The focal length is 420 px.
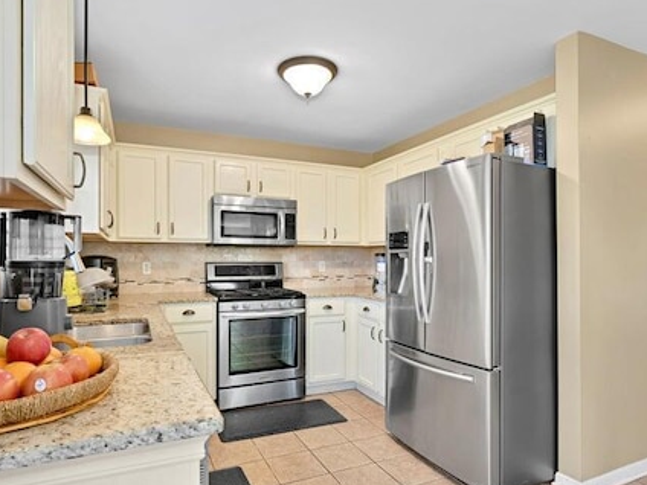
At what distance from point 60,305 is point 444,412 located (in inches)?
80.1

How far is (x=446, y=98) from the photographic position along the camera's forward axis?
10.5 feet

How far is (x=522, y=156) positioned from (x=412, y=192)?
26.2 inches

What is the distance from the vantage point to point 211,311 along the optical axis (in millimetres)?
3335

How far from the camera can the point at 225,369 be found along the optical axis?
3336mm

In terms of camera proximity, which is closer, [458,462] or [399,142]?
[458,462]

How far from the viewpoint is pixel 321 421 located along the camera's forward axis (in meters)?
3.16

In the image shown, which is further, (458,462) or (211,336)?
(211,336)

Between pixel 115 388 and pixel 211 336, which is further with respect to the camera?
pixel 211 336

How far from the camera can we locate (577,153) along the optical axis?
2.26 meters

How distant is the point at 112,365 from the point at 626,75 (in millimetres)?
2930

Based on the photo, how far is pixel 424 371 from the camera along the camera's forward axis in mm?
2565

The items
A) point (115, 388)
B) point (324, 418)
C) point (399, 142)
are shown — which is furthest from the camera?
point (399, 142)

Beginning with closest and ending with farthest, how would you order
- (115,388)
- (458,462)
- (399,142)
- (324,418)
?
1. (115,388)
2. (458,462)
3. (324,418)
4. (399,142)

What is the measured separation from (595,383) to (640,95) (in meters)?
1.66

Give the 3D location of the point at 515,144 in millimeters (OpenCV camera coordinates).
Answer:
(1162, -599, 2613)

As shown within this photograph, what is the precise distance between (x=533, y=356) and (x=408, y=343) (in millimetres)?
716

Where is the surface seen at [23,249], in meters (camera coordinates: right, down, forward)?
(-0.98, 0.02, 1.34)

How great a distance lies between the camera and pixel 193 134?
3.93 metres

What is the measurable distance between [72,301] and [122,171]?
4.34 feet

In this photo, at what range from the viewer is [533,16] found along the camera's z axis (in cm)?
211

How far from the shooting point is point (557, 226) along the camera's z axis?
7.79 ft

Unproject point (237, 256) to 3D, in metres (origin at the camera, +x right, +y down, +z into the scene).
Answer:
(-0.84, 0.14, 4.04)
